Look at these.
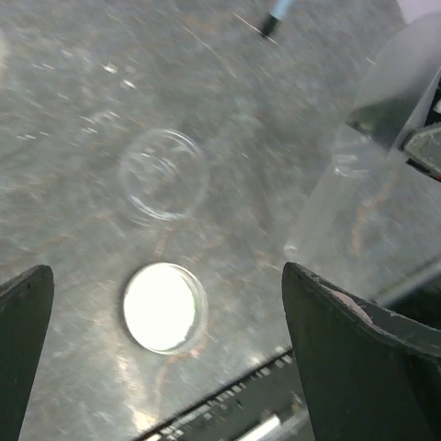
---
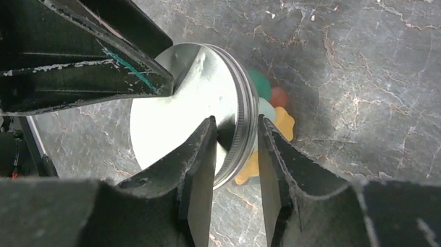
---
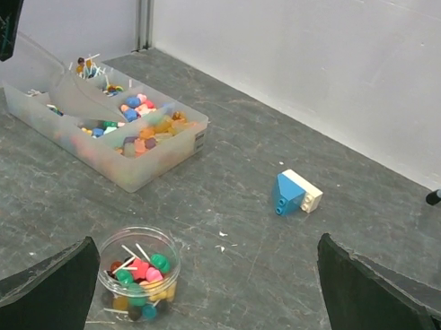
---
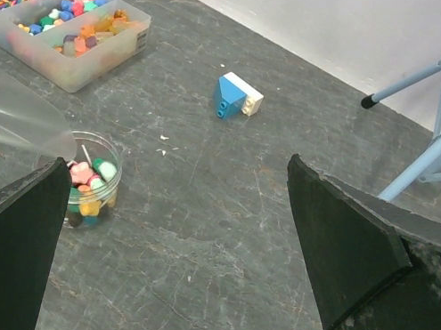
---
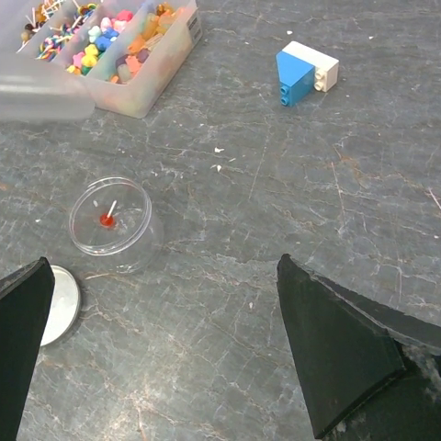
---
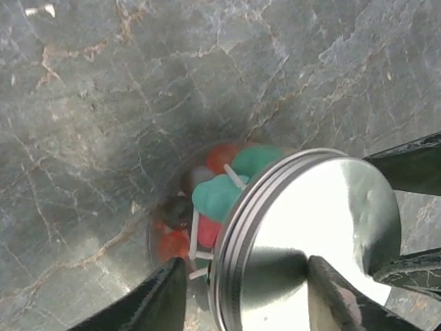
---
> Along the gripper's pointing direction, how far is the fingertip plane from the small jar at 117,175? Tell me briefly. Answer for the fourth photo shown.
Around 11.4 cm forward.
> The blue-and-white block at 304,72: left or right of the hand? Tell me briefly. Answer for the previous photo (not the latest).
Right, judging by the image.
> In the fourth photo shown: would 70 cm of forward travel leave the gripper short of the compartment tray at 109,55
No.
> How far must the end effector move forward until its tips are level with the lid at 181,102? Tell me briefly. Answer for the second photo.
Estimated 2.0 cm.
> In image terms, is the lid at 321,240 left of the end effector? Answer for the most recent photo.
No.
